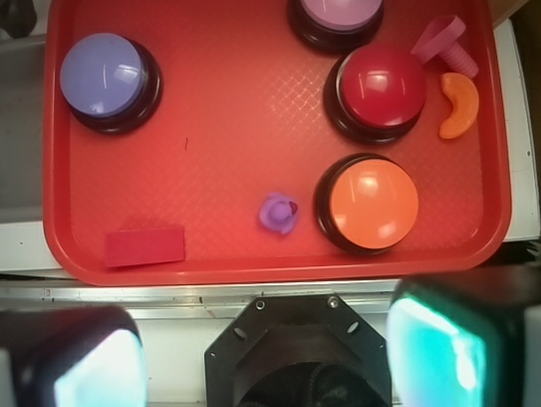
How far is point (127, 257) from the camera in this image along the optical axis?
0.27 m

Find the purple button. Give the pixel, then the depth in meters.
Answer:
(108,74), 0.265 meters

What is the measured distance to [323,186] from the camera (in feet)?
0.92

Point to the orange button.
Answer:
(371, 203)

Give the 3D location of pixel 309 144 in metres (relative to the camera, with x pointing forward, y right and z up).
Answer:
(0.296, 0.035, 0.053)

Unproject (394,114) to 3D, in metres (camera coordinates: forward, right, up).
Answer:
(0.271, 0.102, 0.074)

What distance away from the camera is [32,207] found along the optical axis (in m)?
0.29

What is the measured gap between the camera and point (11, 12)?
0.27 m

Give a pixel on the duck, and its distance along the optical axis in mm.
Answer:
[278, 213], 279 mm

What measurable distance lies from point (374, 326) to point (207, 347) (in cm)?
14.4

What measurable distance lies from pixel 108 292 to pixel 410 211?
0.865 ft

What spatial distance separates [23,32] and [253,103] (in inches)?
9.32

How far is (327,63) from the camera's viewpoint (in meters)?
0.30

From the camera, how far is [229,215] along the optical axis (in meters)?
0.29

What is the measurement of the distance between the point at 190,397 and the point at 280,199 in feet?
0.62

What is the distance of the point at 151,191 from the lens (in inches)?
11.45

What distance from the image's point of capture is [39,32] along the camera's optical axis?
300 mm
